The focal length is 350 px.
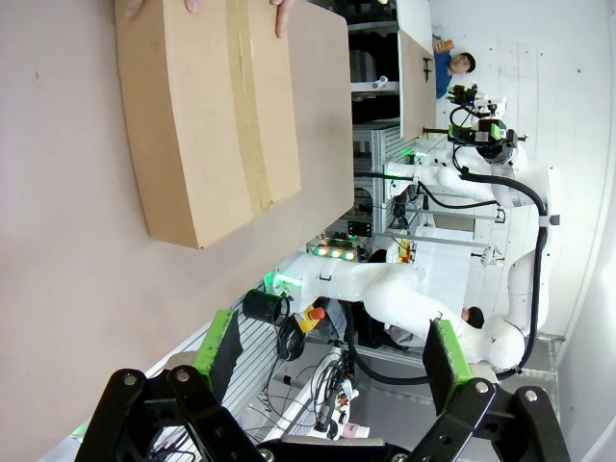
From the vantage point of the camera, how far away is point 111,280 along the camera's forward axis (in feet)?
1.337

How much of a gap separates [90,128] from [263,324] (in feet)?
2.497

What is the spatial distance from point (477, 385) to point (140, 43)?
0.437 metres

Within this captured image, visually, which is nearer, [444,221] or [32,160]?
[32,160]

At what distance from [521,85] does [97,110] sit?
3.292 meters

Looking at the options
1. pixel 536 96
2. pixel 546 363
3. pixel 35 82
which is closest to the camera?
pixel 35 82

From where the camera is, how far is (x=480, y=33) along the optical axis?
2.511 m

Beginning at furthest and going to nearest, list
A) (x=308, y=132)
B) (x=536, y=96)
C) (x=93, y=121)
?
1. (x=536, y=96)
2. (x=308, y=132)
3. (x=93, y=121)

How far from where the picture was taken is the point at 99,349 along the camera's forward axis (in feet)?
1.294

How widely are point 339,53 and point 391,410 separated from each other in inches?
115.31

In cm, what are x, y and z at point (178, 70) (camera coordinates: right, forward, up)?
(-14.3, 33.8, 18.2)

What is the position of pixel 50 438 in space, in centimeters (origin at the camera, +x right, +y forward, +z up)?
(-33.9, 31.2, -26.6)

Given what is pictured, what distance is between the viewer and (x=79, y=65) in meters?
0.316

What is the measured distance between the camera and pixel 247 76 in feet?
1.447

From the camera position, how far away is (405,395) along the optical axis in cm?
293.0

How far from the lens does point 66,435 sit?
336 mm

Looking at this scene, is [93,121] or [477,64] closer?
[93,121]

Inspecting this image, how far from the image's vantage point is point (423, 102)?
6.430 ft

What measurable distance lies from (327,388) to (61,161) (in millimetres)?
1152

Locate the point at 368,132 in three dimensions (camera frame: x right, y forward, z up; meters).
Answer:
(0.320, 1.787, 0.552)

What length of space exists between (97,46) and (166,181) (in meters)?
0.200

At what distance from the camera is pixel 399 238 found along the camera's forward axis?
6.598ft

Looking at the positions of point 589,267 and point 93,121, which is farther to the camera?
point 589,267
